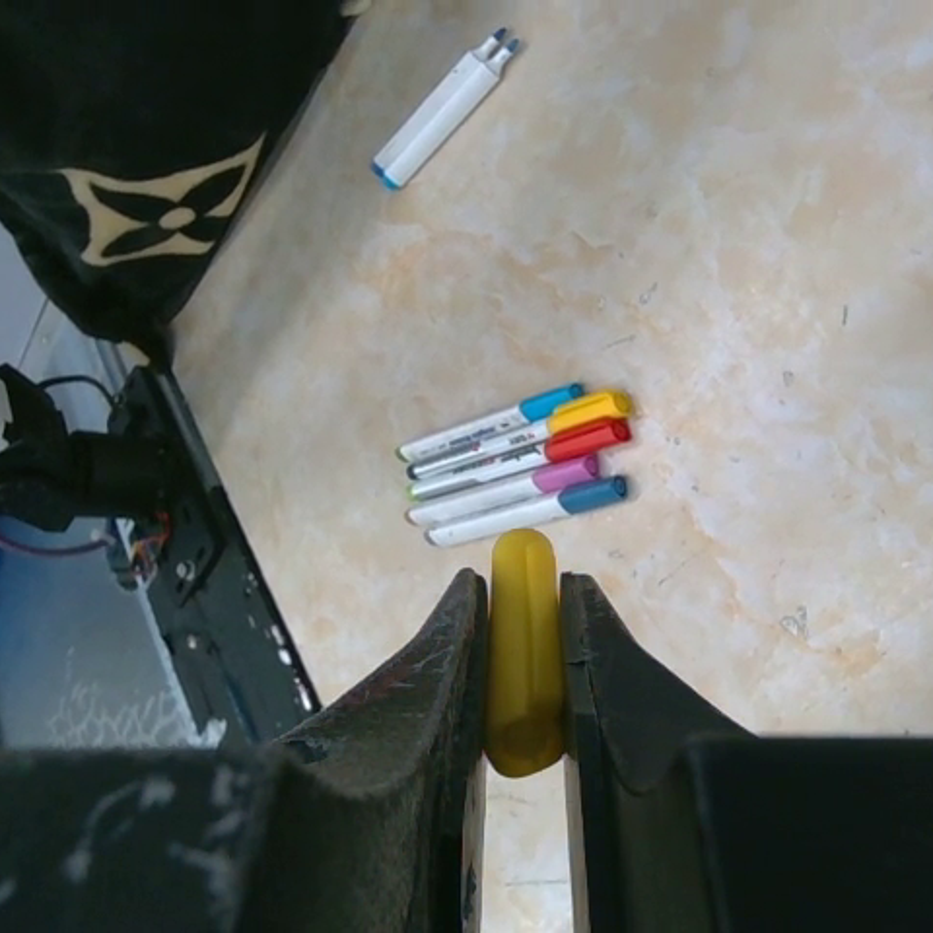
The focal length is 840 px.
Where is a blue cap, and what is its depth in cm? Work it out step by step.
Pixel: (595, 494)
Edges: (561, 503), (627, 486)
Apparent size = √((627 − 561)² + (503 − 486)²) = 68 px
True size ≈ 3.2 cm
Depth = focal length × true size ÷ apparent size = 840 × 3.2 ÷ 68 = 39.5 cm
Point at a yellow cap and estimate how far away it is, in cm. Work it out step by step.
Pixel: (595, 407)
Edges: (548, 419), (630, 400)
Apparent size = √((630 − 548)² + (419 − 400)²) = 84 px
True size ≈ 4.0 cm
Depth = focal length × true size ÷ apparent size = 840 × 4.0 ÷ 84 = 40.0 cm
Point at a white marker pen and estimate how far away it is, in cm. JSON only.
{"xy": [457, 96], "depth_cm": 44.5}
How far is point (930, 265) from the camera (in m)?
0.298
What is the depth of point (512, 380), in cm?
42.1
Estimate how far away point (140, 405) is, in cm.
64.6
